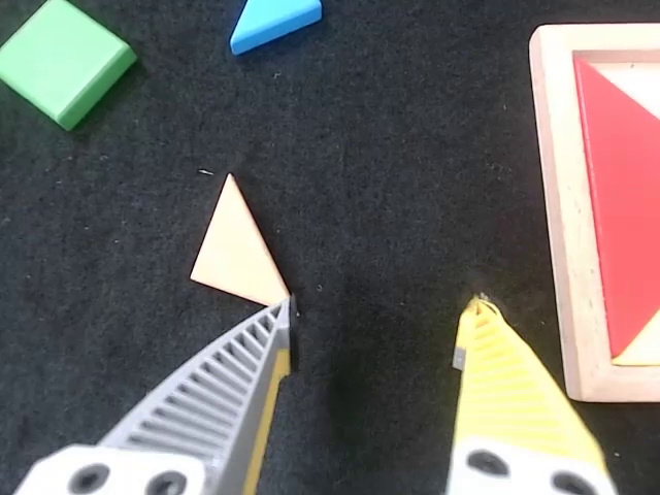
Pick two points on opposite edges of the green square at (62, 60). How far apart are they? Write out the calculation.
Actual span ≈ 3.7 cm
Edge pixels: (23, 24), (102, 97)
Apparent span = sqrt((102 - 23)^2 + (97 - 24)^2) = 108 px
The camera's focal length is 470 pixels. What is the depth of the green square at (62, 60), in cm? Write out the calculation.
Depth = focal length * actual span / apparent span = 470 * 3.7 / 108 = 16.1 cm
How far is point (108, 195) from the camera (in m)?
0.154
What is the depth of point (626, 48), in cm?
15.4
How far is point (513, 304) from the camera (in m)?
0.144
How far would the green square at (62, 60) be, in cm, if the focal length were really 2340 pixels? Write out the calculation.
Depth = focal length * actual span / apparent span = 2340 * 3.7 / 108 = 80.2 cm
